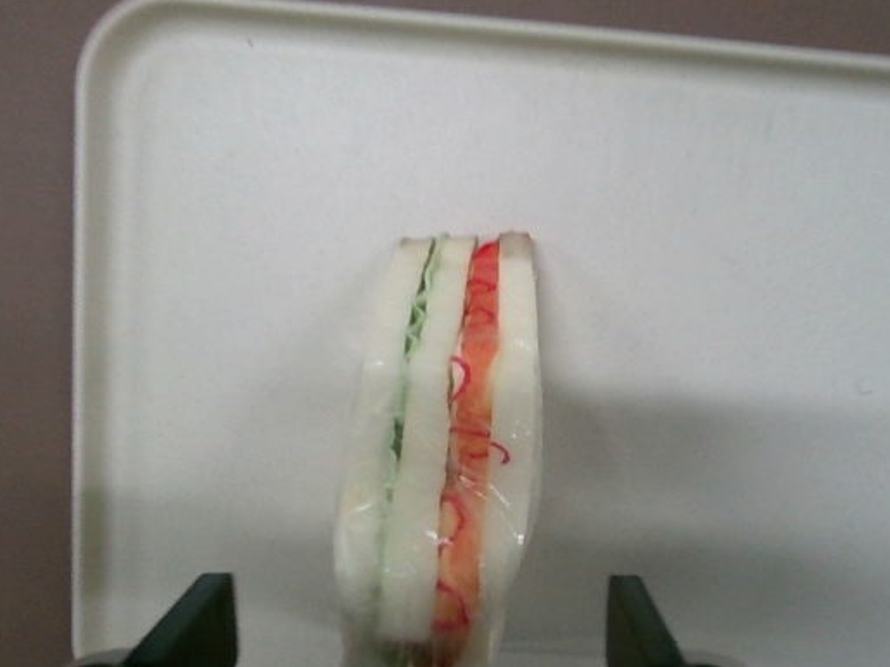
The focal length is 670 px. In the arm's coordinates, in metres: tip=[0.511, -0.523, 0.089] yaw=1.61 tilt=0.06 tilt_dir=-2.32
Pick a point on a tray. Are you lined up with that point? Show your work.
Tray: at (780, 234)
Going straight down, the gripper lands at: (426, 588)
Error right in the image ~ 0.116 m
Error up in the image ~ 0.091 m
Image right, in the arm's axes = (cos(yaw), sin(yaw)) = (cos(1.61), sin(1.61)) = (-0.039, 0.999)
Image up, in the arm's axes = (-sin(yaw), cos(yaw)) = (-0.999, -0.039)
Move = error right * image right + error up * image up = 0.116 * (-0.039, 0.999) + 0.091 * (-0.999, -0.039) = (-0.095, 0.112) m
New position = tip + move = (0.511, -0.523) + (-0.095, 0.112) = (0.416, -0.411) m
Distance to move = sqrt((-0.095)**2 + 0.112**2) = 0.147 m
Lined up (within 0.02 m)? 0.147 >= 0.02, so no
